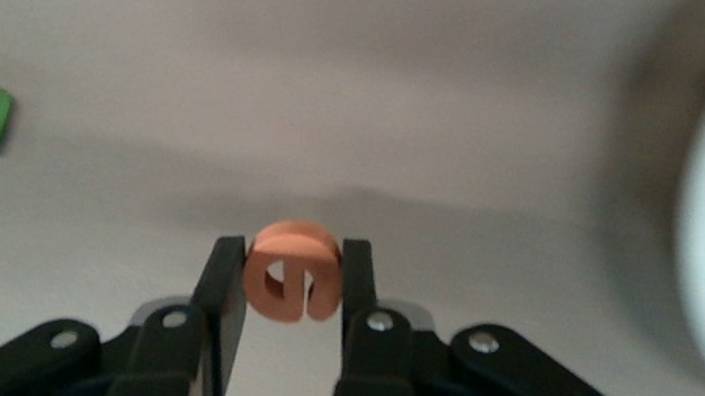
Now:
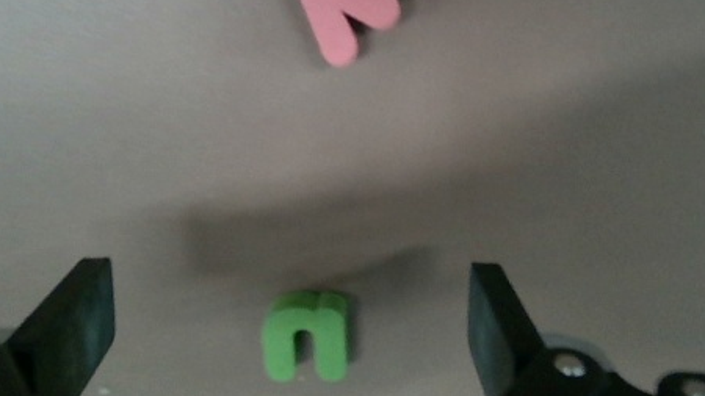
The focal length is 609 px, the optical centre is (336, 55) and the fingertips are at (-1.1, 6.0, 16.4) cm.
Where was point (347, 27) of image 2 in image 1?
out of view
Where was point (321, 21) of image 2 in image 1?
out of view
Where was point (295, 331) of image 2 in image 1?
out of view
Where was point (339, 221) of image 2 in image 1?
[30, 33]
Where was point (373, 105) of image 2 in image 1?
out of view
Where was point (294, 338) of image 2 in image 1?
out of view
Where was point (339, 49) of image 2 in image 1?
out of view
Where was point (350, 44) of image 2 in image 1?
out of view
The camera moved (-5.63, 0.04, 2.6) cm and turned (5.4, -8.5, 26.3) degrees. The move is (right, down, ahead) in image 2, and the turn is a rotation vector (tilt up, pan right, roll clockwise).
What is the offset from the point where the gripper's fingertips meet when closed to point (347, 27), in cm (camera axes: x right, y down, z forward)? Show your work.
In image 1: out of view, so can't triangulate
Estimated depth ≈ 14.8 cm
Right of the camera = (x - centre x) · depth / focal length = (347 - 336) · 14.8 / 609 = 0.3 cm
Down from the camera = (y - centre y) · depth / focal length = (27 - 55) · 14.8 / 609 = -0.7 cm
Offset = (right, down, depth) - fingertips = (0.3, -0.7, 14.8) - (-1.1, 6.0, 16.4) = (1.4, -6.7, -1.6) cm
Would the fingertips close on that exact spot? no
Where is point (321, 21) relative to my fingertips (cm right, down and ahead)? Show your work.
In image 1: out of view, so can't triangulate
Estimated depth ≈ 14.9 cm
Right of the camera = (x - centre x) · depth / focal length = (321 - 336) · 14.9 / 609 = -0.4 cm
Down from the camera = (y - centre y) · depth / focal length = (21 - 55) · 14.9 / 609 = -0.8 cm
Offset = (right, down, depth) - fingertips = (-0.4, -0.8, 14.9) - (-1.1, 6.0, 16.4) = (0.7, -6.8, -1.5) cm
Would the fingertips close on that exact spot? no
